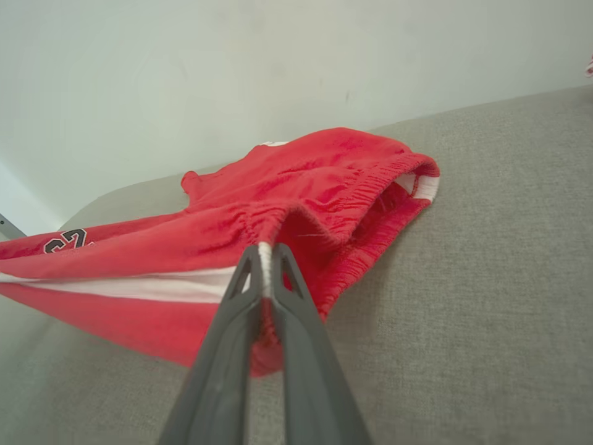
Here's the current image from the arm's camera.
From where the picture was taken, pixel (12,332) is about 33.0 cm away.
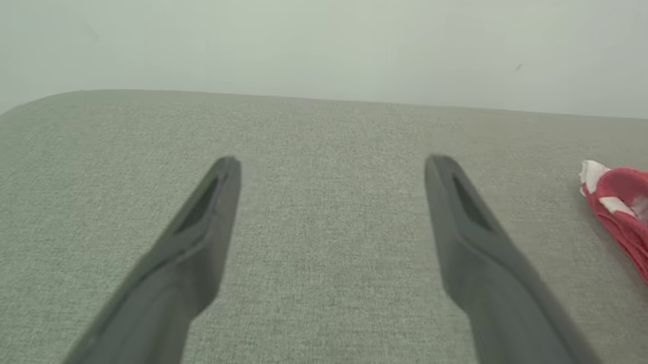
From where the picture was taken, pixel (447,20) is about 59.3 cm away.
